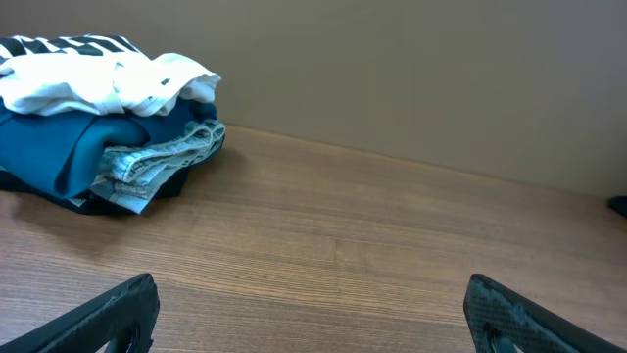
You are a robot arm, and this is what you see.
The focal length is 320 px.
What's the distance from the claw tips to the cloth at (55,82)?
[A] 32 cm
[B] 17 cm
[A] 32 cm
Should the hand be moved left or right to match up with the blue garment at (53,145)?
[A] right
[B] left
[B] left
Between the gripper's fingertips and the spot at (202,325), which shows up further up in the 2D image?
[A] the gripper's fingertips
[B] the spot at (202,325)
[A] the gripper's fingertips
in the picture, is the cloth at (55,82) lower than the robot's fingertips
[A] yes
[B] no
[B] no
